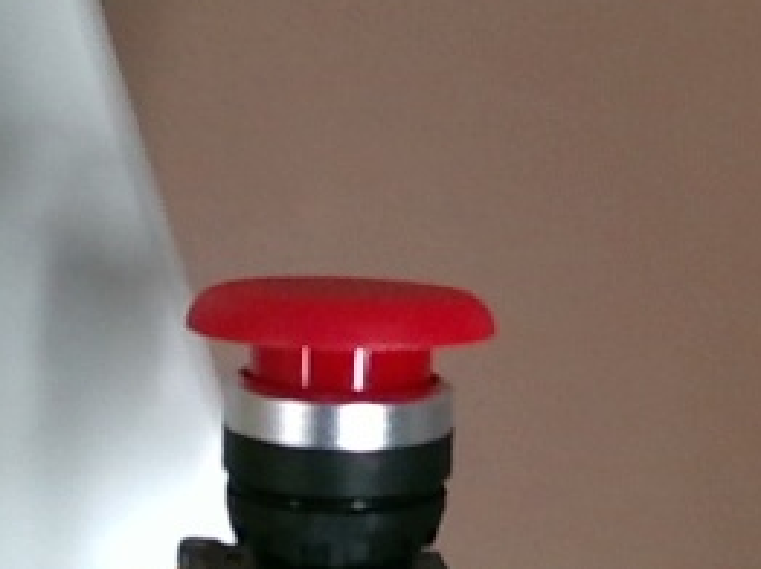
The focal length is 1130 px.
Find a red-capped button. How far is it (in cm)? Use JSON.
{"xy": [332, 335], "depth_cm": 13.7}
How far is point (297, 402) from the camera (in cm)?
13.7
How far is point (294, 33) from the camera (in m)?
0.42
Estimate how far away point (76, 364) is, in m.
0.27
